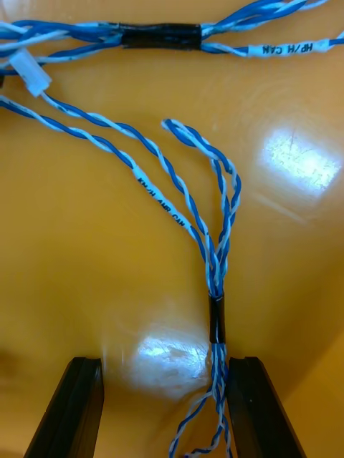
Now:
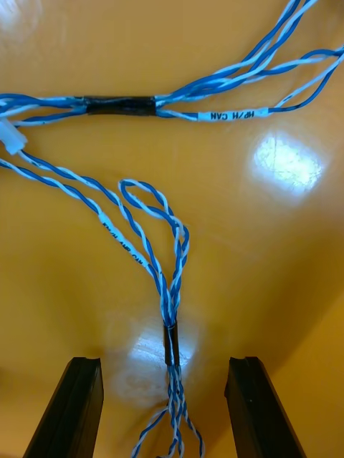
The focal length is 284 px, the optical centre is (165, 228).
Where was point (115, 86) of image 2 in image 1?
[153, 16]
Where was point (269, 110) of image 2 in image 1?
[330, 42]
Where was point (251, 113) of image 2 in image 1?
[309, 46]
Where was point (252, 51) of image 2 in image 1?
out of view
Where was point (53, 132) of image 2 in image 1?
[80, 73]
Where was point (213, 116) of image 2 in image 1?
[265, 50]
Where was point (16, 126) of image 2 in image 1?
[39, 63]
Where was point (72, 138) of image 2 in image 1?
[102, 80]
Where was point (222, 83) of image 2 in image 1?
[277, 8]
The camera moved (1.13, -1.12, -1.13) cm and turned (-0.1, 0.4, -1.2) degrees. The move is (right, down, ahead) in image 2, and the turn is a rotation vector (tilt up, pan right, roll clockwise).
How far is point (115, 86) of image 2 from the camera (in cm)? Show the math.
Same point in image 1: (153, 16)
Lens distortion: too large to triangulate
Depth ≈ 7.7 cm
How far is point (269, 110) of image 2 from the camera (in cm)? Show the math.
Same point in image 1: (330, 42)
Lens distortion: too large to triangulate
Depth ≈ 8.0 cm
